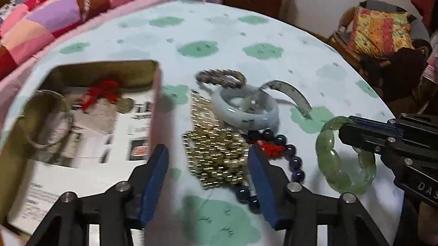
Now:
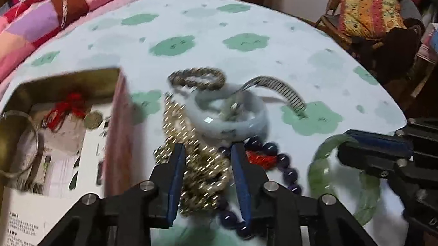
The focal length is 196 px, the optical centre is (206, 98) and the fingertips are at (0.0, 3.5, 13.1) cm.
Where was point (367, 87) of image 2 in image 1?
[367, 99]
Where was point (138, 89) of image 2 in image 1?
[167, 82]
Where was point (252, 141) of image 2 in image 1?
[266, 132]
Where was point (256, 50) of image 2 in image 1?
[271, 59]
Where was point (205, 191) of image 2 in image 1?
[227, 168]
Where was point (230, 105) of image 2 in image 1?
[249, 101]
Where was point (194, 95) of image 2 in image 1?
[218, 91]
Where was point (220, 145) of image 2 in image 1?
[239, 132]
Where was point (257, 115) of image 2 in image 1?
[271, 111]
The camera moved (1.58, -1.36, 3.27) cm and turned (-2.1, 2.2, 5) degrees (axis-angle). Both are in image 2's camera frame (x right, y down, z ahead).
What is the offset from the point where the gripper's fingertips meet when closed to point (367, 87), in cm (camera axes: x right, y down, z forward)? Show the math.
In image 1: (367, 99)
Lens distortion: too large to triangulate
Depth ≈ 20.5 cm
Right of the camera ≈ 22.4 cm
Down from the camera ≈ -1.5 cm
Offset = (right, down, depth) − fingertips = (22.4, -1.5, 20.5) − (0.0, 3.5, 13.1) = (22.4, -5.0, 7.4) cm
If I closed now, would that point be between the fingertips? no
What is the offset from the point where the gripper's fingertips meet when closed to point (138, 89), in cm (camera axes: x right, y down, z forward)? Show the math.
In image 1: (167, 82)
Lens distortion: too large to triangulate
Depth ≈ 21.2 cm
Right of the camera ≈ -7.7 cm
Down from the camera ≈ -1.1 cm
Offset = (right, down, depth) − fingertips = (-7.7, -1.1, 21.2) − (0.0, 3.5, 13.1) = (-7.7, -4.6, 8.1) cm
If I closed now, would that point be between the fingertips? no
